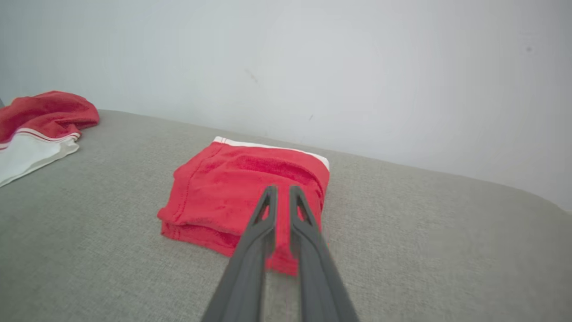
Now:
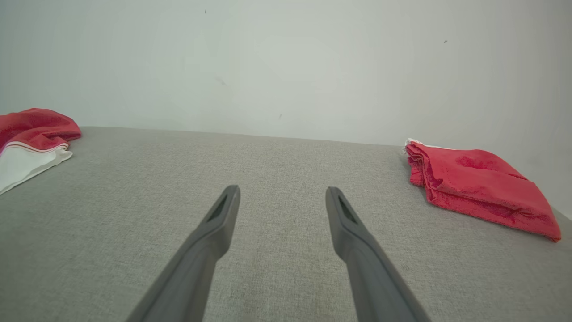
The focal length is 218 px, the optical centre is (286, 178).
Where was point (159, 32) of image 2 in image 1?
[189, 15]
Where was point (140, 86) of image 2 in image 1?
[167, 71]
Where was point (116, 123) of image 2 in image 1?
[144, 107]
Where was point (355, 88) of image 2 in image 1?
[404, 94]
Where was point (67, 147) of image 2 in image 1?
[77, 138]
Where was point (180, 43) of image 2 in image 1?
[211, 28]
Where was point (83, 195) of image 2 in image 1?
[71, 203]
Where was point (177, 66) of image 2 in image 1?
[206, 53]
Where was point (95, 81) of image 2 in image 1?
[126, 63]
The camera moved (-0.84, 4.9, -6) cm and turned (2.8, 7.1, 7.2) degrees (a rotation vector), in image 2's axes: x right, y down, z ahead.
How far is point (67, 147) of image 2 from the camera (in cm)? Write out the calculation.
Same point in image 1: (77, 138)
Lens distortion: too large to triangulate
Depth: about 36.9 cm
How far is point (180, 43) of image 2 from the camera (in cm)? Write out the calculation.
Same point in image 1: (211, 28)
Lens distortion: small
With the camera's turn undone = (211, 28) rotated by (-2.8, -7.1, -7.2) degrees = (164, 48)
Disparity in x = 164 - 180 = -16 px
Pixels from centre = 164 - 286 = -122 px
Depth = (focal length * move right - pixels from centre * move ahead) / disparity = (218 * (-0.84) - (-122) * (-6)) / (-16) = (-183.12 - 732) / (-16) = -915.12 / (-16) = 57.2 cm
